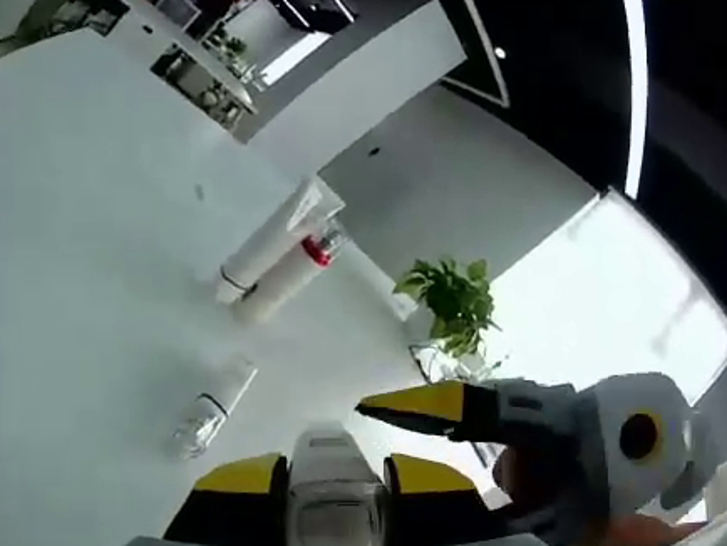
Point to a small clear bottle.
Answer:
(210,407)

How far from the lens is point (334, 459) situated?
0.319ft

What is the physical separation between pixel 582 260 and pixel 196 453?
9.335ft

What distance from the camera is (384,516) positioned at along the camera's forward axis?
0.252ft

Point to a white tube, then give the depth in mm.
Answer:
(277, 236), 373 mm

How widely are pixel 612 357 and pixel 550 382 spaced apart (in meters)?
0.512

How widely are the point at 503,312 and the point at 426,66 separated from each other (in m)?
2.132

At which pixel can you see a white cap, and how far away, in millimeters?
(334,501), 77 millimeters

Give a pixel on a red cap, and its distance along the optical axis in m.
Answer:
[317,252], 0.406 m

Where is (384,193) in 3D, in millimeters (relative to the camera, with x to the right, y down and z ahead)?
(208, -763, 3345)

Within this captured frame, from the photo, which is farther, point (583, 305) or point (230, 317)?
point (583, 305)

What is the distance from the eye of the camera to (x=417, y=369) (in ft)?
3.397

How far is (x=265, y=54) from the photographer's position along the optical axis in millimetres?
4468

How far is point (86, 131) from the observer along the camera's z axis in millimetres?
345

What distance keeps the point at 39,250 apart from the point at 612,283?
2.943 metres

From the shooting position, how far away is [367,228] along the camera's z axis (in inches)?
128.82

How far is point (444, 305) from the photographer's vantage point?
3.928 ft

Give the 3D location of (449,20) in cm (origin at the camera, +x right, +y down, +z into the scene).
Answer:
(79.1, -216.5, 241.5)

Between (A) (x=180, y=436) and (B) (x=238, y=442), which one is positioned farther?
(B) (x=238, y=442)

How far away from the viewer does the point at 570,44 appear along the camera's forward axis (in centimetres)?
193.8

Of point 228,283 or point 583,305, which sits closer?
point 228,283

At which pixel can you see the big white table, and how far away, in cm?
(97, 290), 23.8 cm
